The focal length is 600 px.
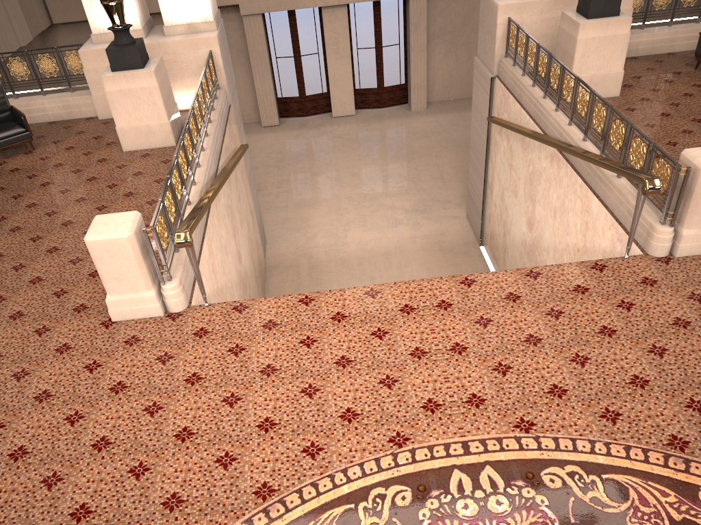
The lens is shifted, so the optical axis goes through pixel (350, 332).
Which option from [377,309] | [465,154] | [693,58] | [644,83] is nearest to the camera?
[377,309]

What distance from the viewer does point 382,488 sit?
3.67m

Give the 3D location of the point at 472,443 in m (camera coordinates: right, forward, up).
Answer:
(0.79, 3.88, -0.72)

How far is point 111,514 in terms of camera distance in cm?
368

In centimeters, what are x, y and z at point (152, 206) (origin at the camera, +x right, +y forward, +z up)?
(-221, 671, 139)

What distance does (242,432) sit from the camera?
13.4ft

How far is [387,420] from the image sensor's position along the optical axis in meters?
4.07

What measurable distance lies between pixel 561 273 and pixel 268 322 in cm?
252

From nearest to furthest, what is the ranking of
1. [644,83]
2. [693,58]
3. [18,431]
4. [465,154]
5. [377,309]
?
[18,431], [377,309], [644,83], [693,58], [465,154]

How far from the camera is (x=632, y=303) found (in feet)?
15.7

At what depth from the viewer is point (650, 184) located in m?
4.67

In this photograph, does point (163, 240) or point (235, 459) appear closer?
point (235, 459)

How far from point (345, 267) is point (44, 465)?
24.0 ft

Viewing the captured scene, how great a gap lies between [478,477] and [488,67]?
7.58 m

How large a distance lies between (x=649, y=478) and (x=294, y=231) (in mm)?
9223

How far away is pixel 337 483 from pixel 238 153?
224 inches

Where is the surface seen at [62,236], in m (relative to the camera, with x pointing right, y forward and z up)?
(-3.04, 6.36, 1.00)

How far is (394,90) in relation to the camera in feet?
53.0

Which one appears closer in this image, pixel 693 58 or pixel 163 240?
pixel 163 240

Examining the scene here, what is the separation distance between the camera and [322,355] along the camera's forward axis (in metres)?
4.62

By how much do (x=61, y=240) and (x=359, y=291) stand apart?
3338 mm

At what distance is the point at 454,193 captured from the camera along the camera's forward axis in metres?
12.5

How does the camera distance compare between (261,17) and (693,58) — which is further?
(261,17)
